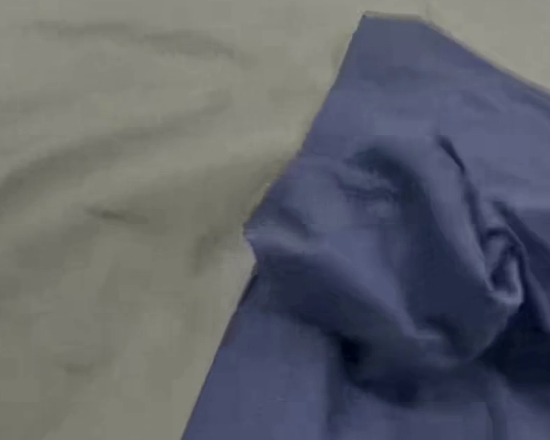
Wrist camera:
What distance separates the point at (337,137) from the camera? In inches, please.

6.3

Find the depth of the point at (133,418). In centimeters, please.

8.9

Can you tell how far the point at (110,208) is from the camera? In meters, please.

0.132

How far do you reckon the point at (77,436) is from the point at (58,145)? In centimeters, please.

12.1

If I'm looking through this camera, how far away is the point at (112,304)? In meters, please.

0.109

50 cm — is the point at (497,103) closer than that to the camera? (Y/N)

Y

